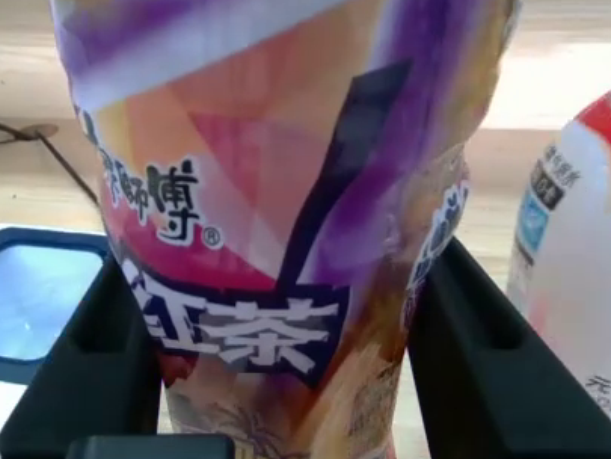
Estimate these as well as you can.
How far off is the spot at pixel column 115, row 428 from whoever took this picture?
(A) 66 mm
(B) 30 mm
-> A
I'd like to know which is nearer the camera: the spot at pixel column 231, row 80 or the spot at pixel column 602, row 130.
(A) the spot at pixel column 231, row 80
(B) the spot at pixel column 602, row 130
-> A
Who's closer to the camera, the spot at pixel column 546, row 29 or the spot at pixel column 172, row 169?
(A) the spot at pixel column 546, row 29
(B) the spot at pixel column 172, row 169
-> B
